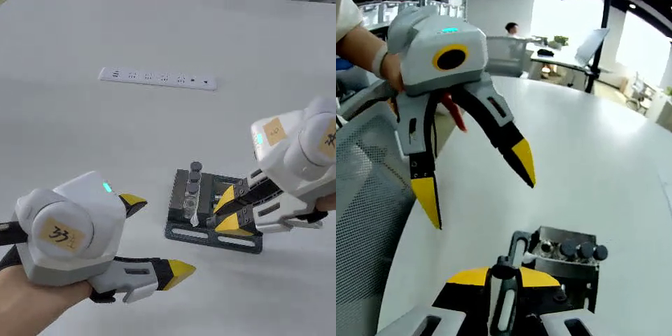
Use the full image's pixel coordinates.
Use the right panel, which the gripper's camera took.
Please report the distance between the lens and the rubber stopper at (505, 271).
Answer:
10.9 cm
Please report the distance between the lens and the spot at pixel (608, 157).
Answer:
36.9 cm
Please report the distance between the lens and the spot at pixel (484, 138).
Answer:
36.9 cm
Please report the distance between the lens and the spot at pixel (371, 230).
Answer:
20.0 cm
